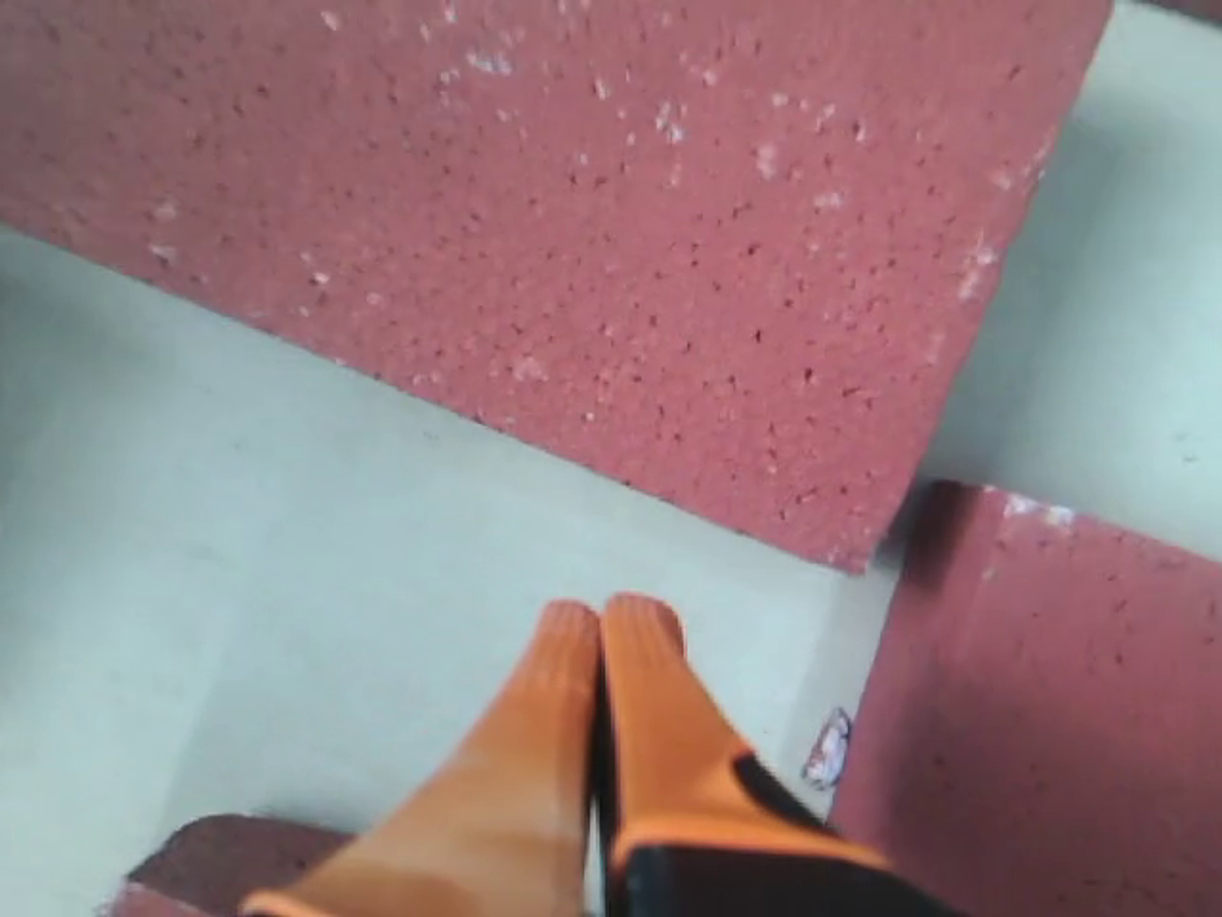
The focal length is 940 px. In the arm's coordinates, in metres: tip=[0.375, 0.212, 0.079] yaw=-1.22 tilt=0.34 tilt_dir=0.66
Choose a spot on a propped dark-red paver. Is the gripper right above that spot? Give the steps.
Propped dark-red paver: at (684, 243)
Spot straight below the gripper: (642, 544)
Error right in the picture ≈ 0.009 m
Error up in the picture ≈ 0.063 m
Picture right, in the arm's axes = (cos(yaw), sin(yaw)) = (cos(-1.22), sin(-1.22)) = (0.344, -0.939)
Picture up, in the arm's axes = (-sin(yaw), cos(yaw)) = (0.939, 0.344)
Move = error right × picture right + error up × picture up = 0.009 × (0.344, -0.939) + 0.063 × (0.939, 0.344) = (0.062, 0.013) m
Goal = tip + move = (0.375, 0.212) + (0.062, 0.013) = (0.437, 0.225) m
Length of the move = √(0.062² + 0.013²) = 0.063 m
Lined up (within 0.02 m)? 0.063 ≥ 0.02, so no
